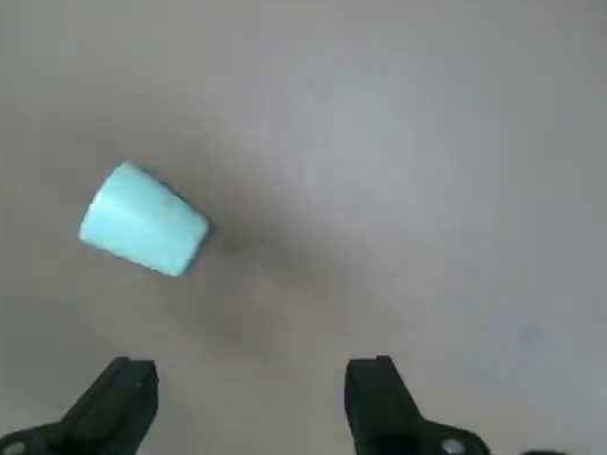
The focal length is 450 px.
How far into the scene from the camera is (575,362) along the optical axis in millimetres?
422

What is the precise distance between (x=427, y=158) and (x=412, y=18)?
11.9 centimetres

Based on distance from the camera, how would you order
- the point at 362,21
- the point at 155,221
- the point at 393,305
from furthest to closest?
the point at 393,305 → the point at 362,21 → the point at 155,221

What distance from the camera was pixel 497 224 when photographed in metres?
0.403

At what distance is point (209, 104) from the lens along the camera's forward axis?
387mm

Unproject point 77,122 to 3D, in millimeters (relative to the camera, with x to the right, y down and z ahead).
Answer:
(-204, -95, 389)

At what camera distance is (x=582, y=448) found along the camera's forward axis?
0.435 metres

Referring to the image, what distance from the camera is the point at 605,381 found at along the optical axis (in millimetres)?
425

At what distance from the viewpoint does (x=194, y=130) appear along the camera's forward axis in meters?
0.390

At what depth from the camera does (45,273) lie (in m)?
0.409

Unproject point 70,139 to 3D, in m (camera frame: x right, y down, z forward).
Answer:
(-0.211, -0.080, 0.391)

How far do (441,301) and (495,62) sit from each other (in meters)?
0.215

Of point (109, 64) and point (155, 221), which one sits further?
point (109, 64)

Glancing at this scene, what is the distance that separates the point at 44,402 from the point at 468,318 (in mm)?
422

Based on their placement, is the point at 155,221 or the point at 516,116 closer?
the point at 155,221

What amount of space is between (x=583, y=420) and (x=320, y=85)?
399 millimetres

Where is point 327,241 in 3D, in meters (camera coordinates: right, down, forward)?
(0.021, 0.012, 0.405)

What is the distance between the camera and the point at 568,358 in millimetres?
422

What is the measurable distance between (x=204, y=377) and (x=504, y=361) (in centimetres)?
28.4

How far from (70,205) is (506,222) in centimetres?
39.7

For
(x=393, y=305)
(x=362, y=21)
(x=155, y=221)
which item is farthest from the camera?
(x=393, y=305)

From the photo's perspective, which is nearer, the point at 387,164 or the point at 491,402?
the point at 387,164

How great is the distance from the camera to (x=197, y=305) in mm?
413
